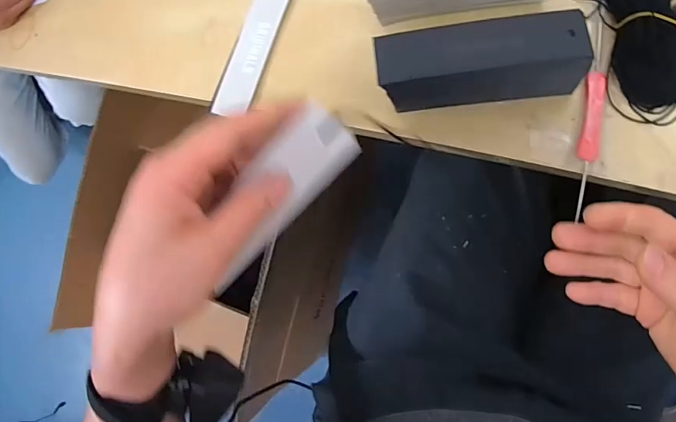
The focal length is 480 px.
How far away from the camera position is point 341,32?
0.342m

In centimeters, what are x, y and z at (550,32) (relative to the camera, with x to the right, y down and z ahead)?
(11.8, -9.8, 23.3)

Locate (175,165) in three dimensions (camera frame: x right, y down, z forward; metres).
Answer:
(-0.075, -0.020, 0.210)

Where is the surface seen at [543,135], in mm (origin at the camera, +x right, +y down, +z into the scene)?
(140, -50, 302)

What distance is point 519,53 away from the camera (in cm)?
23.5

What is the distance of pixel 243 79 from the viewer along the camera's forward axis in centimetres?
35.8

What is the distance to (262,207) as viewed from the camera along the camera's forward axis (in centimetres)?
24.1

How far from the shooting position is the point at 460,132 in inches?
12.59

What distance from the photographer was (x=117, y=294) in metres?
0.207

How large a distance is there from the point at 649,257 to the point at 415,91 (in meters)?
0.175

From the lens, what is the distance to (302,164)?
0.245 meters

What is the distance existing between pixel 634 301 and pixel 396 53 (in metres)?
0.217

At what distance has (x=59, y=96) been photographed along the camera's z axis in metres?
0.744

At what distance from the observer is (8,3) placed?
40.0 cm
